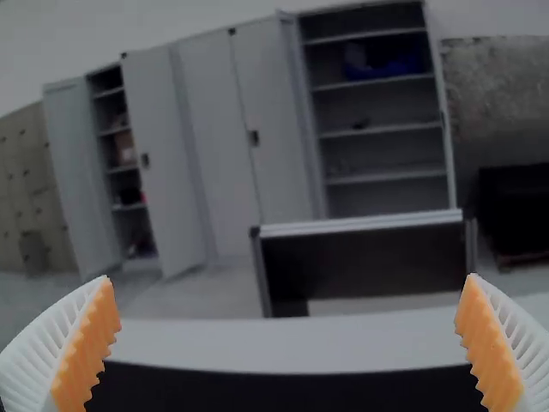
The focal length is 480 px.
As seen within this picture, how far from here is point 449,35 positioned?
11.175 feet

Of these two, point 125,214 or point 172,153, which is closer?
point 172,153

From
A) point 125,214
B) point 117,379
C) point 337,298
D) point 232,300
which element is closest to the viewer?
point 117,379

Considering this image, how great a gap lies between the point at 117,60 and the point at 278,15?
75.13 inches

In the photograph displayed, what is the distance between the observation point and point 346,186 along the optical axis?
12.662ft

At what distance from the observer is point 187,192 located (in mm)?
3810

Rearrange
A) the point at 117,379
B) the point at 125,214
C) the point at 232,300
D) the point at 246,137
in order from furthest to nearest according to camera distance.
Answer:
the point at 125,214, the point at 246,137, the point at 232,300, the point at 117,379

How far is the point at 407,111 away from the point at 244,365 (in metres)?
3.072

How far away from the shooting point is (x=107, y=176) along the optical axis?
13.821 ft

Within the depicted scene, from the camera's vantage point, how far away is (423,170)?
3.511 meters

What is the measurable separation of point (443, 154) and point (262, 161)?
4.748 ft

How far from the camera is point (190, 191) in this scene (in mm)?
3828

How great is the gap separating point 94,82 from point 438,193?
3.237m

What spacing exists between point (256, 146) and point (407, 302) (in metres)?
1.659

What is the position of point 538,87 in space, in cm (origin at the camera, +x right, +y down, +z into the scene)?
(215.3, -106.1, 326.7)

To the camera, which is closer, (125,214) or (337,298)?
(337,298)

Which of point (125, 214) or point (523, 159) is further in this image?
point (125, 214)

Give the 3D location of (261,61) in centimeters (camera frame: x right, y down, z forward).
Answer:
(-14.8, -115.1, 340.6)

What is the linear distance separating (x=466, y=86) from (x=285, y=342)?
319.9cm

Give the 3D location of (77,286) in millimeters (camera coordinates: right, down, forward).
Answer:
(-1935, 679, 4097)

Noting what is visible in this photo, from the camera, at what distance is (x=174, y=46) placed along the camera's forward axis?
360.1 cm

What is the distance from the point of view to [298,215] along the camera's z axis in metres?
3.652

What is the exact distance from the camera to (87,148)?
400.9cm
